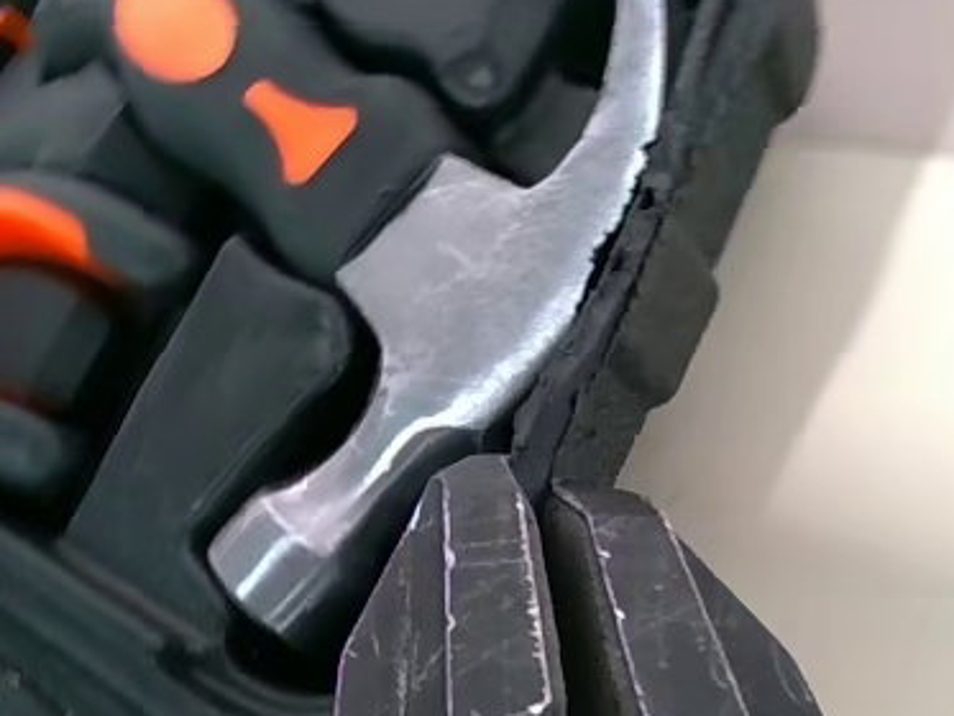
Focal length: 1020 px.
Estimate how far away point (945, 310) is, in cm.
12.5
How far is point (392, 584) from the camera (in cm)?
7.7
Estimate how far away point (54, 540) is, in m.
0.143
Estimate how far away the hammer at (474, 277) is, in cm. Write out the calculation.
Actual span ≈ 8.0 cm
Edges: (226, 589), (664, 40)
Span in the image = sqrt((664 - 226)^2 + (589 - 40)^2) = 702 px
Depth = focal length * actual span / span in the image = 1020 * 8.0 / 702 = 11.6 cm
